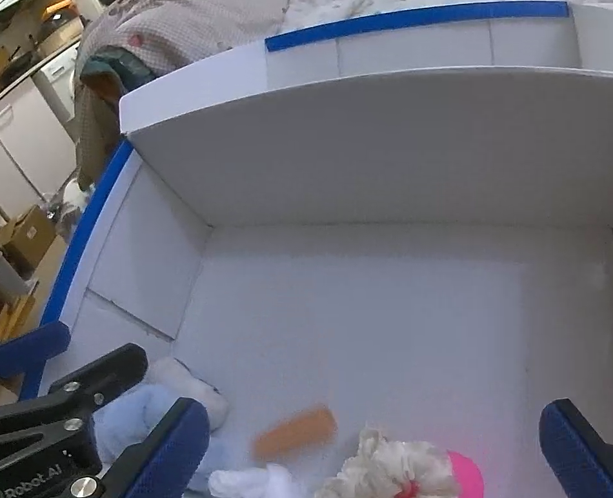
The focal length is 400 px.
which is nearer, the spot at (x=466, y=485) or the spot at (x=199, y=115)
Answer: spot at (x=466, y=485)
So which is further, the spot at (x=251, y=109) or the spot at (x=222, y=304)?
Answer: spot at (x=222, y=304)
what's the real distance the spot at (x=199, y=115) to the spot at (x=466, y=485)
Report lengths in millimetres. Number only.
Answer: 250
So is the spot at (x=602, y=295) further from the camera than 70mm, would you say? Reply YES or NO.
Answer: YES
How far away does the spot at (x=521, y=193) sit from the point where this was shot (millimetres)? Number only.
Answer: 209
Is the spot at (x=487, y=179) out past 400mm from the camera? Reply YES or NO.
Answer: NO
